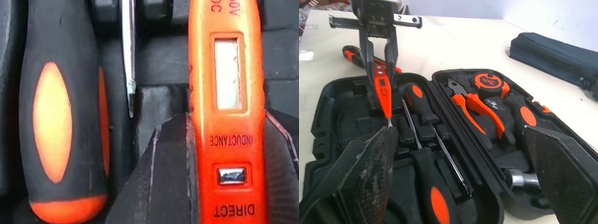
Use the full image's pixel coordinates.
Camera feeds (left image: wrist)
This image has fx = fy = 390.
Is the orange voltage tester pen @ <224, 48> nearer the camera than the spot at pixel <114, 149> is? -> Yes.
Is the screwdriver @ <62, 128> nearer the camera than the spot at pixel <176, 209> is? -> No.
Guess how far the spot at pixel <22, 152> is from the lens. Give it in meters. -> I'd say 0.114 m.
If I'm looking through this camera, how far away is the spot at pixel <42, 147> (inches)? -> Close to 4.3 in.
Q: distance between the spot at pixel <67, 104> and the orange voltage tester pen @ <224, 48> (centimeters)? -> 4.6 cm
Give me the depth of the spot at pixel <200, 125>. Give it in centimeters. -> Its depth is about 9.0 cm.
